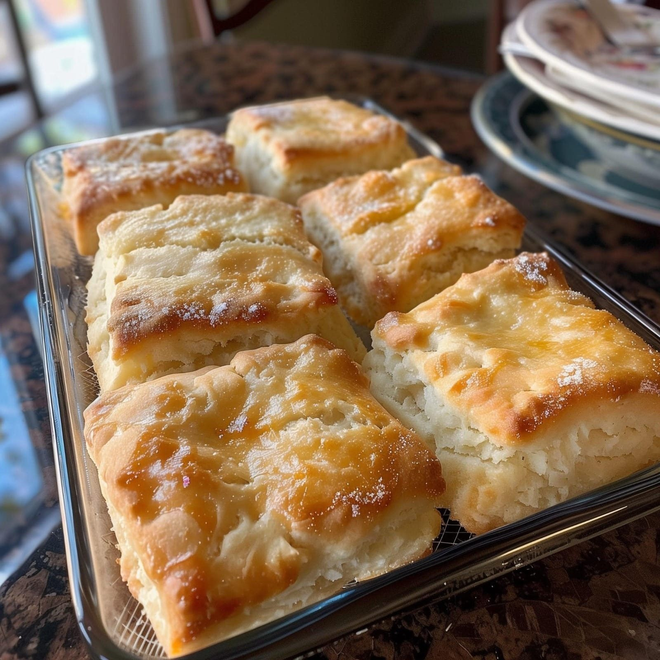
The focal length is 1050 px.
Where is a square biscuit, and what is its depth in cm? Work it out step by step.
Pixel: (205, 288)
Edge pixels: (88, 305), (320, 270)
Apparent span = sqrt((320 - 88)**2 + (305 - 270)**2) = 235 px
Physical span ~ 8.5 cm
Depth = focal length * physical span / apparent span = 1050 * 8.5 / 235 = 38.0 cm
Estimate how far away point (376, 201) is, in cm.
44.1
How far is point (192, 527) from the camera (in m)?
0.297
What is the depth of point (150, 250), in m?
0.395
